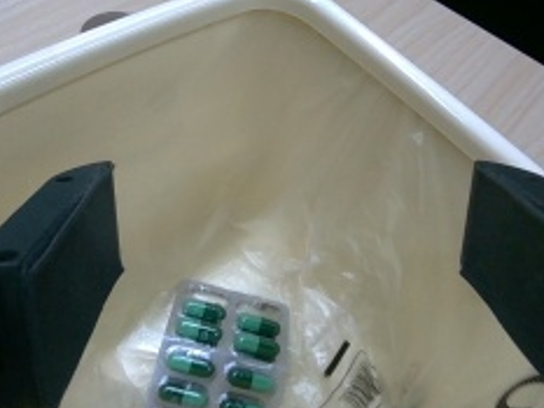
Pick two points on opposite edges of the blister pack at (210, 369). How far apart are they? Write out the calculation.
Real span ≈ 5.7 cm
Edges: (159, 355), (283, 389)
Span in pixels = sqrt((283 - 159)^2 + (389 - 355)^2) = 129 px
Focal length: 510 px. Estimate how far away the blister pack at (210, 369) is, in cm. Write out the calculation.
Distance from the camera = focal length * real span / span in pixels = 510 * 5.7 / 129 = 22.5 cm
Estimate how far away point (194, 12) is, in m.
0.169
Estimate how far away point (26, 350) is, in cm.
6.9
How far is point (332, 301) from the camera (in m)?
0.259
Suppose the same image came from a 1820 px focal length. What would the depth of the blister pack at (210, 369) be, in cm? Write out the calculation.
Distance from the camera = focal length * real span / span in pixels = 1820 * 5.7 / 129 = 80.4 cm
